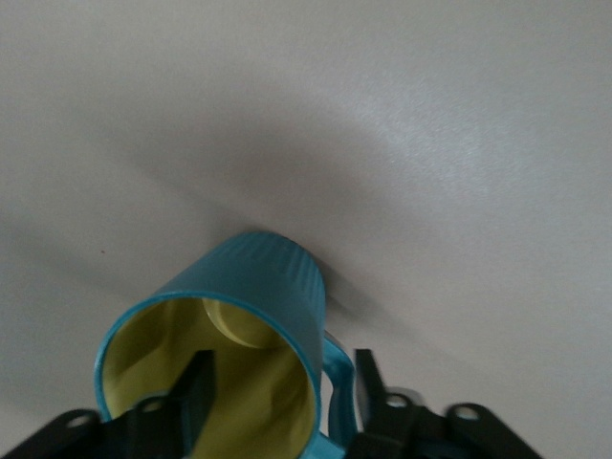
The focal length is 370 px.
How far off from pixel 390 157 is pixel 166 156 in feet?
0.39

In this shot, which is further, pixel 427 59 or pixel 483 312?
pixel 483 312

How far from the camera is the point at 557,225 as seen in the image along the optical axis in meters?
0.19

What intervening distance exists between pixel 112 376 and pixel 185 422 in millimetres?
41

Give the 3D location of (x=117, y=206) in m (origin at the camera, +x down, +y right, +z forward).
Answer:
(-0.014, -0.109, 0.209)

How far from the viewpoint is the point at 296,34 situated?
0.589 ft

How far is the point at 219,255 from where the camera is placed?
0.17m

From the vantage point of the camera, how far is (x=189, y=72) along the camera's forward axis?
188 mm

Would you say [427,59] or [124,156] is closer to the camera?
[427,59]

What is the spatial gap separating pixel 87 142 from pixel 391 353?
20.8 cm

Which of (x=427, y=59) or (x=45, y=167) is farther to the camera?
(x=45, y=167)

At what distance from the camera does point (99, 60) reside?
0.19 meters

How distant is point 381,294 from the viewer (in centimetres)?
20.7

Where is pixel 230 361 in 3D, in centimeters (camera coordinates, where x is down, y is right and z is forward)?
(7.2, -4.2, 20.2)

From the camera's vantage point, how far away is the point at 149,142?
0.20 metres

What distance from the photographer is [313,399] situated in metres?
0.13

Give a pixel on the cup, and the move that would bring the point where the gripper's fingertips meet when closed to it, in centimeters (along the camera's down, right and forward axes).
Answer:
(251, 325), offset (-0.5, -2.2, 5.1)

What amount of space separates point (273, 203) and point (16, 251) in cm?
16.1
